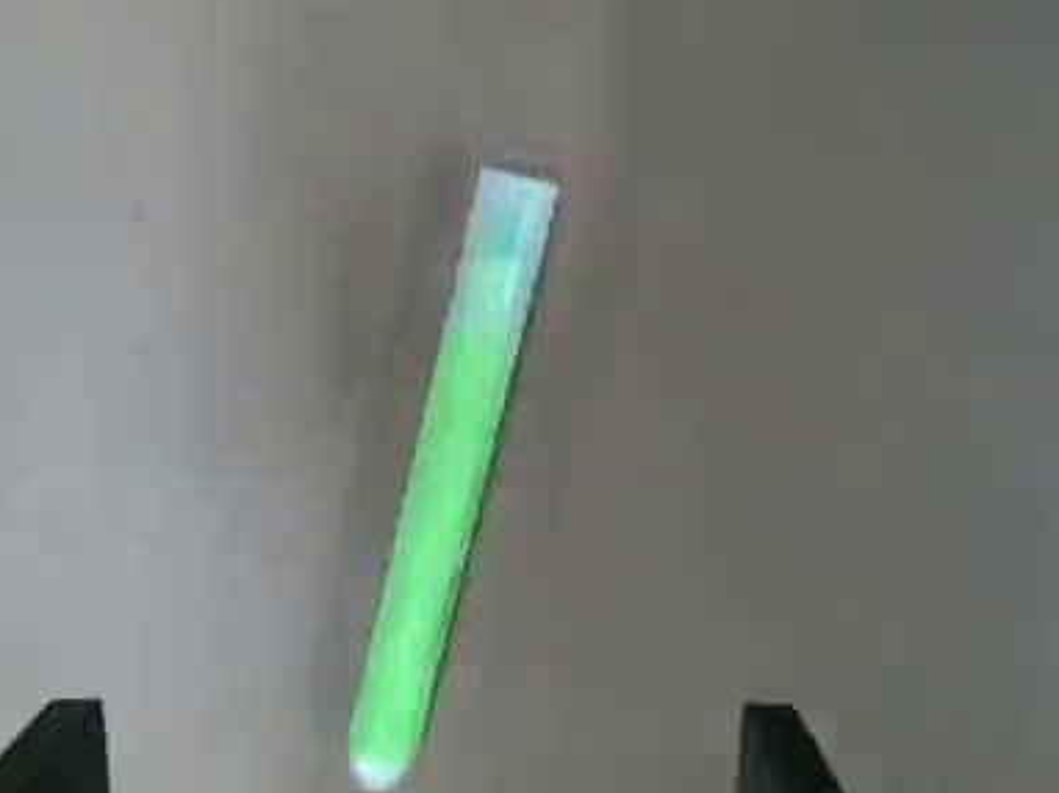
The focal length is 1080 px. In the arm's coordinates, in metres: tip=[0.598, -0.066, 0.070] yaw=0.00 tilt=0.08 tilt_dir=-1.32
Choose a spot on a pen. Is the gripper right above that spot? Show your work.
Pen: at (444, 478)
Where the gripper would land: (445, 554)
Error right in the image ~ 0.000 m
Error up in the image ~ 0.016 m
Image right, in the arm's axes = (cos(yaw), sin(yaw)) = (cos(0.00), sin(0.00)) = (1.000, 0.000)
Image up, in the arm's axes = (-sin(yaw), cos(yaw)) = (0.000, 1.000)
Move = error right * image right + error up * image up = 0.000 * (1.000, 0.000) + 0.016 * (0.000, 1.000) = (0.000, 0.016) m
Target = tip + move = (0.598, -0.066) + (0.000, 0.016) = (0.598, -0.050) m
Distance to move = sqrt(0.000**2 + 0.016**2) = 0.016 m
Lined up (within 0.02 m)? 0.016 < 0.02, so yes
